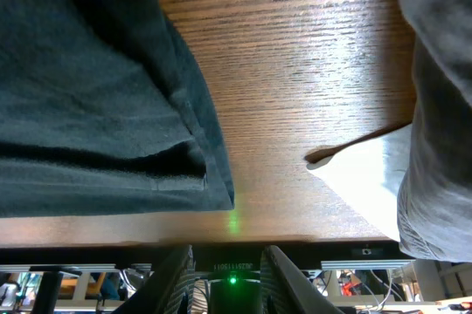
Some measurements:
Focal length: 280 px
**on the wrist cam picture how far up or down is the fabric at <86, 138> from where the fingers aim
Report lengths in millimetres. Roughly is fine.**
27 mm up

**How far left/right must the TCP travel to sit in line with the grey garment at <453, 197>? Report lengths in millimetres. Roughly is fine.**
66 mm to the right

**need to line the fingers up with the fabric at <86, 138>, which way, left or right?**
left

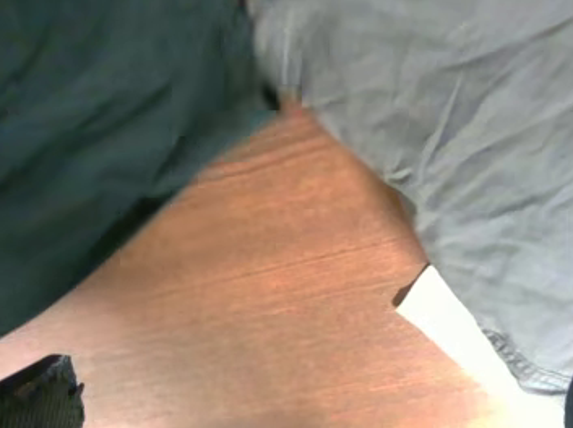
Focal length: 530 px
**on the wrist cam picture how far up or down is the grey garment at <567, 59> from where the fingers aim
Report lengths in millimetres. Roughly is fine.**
18 mm up

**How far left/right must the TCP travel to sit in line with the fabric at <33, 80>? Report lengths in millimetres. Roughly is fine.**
197 mm to the left

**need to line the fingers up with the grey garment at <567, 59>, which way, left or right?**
right

